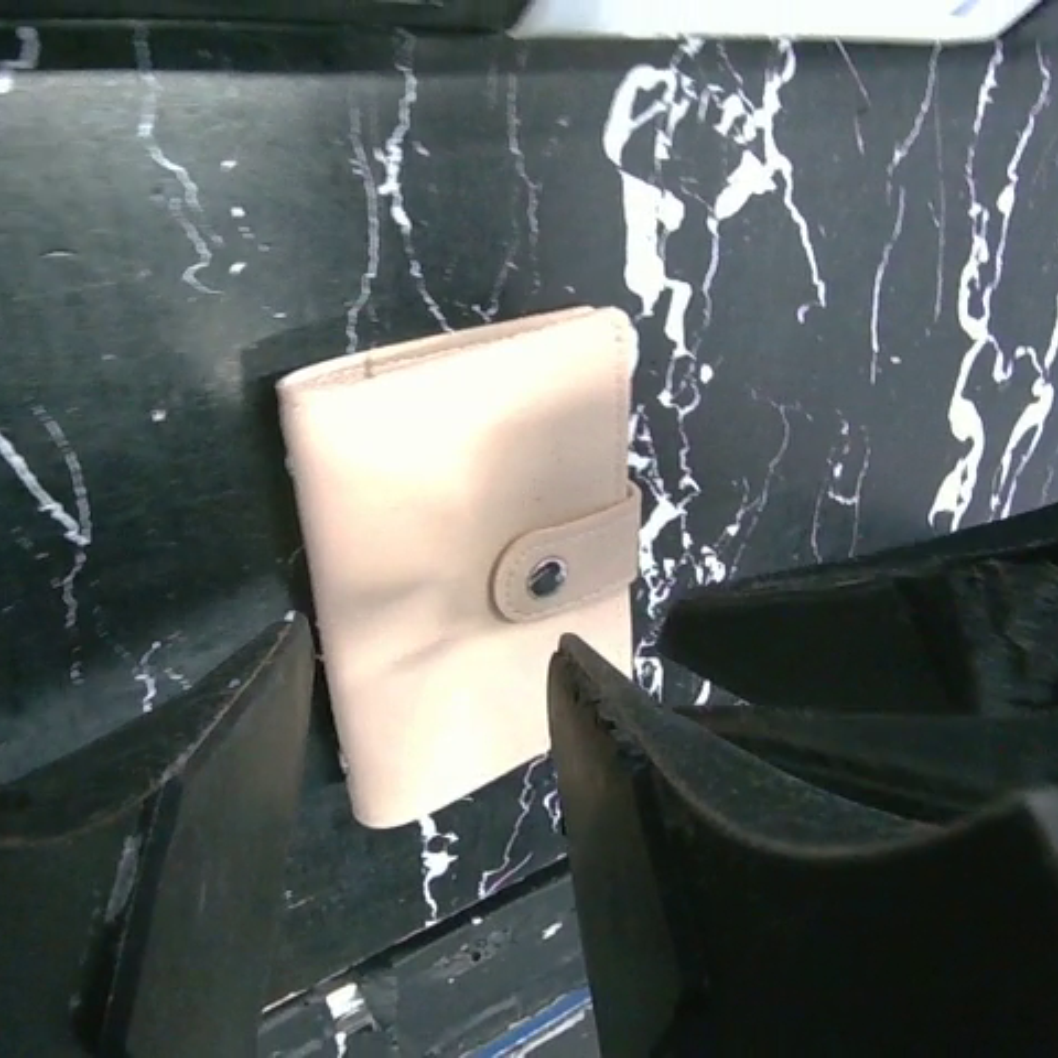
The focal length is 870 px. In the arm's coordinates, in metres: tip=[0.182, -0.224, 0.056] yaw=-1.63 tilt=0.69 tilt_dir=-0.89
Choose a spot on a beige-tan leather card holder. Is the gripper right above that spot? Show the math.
Beige-tan leather card holder: at (468, 501)
Spot straight below the gripper: (366, 590)
Offset right in the image ≈ 0.022 m
Offset up in the image ≈ 0.014 m
Image right, in the arm's axes = (cos(yaw), sin(yaw)) = (cos(-1.63), sin(-1.63)) = (-0.059, -0.998)
Image up, in the arm's axes = (-sin(yaw), cos(yaw)) = (0.998, -0.059)
Move = offset right × image right + offset up × image up = 0.022 × (-0.059, -0.998) + 0.014 × (0.998, -0.059) = (0.013, -0.023) m
New position = tip + move = (0.182, -0.224) + (0.013, -0.023) = (0.195, -0.247) m
Distance to move = √(0.013² + (-0.023)²) = 0.026 m
Lined up (within 0.02 m)? 0.026 ≥ 0.02, so no
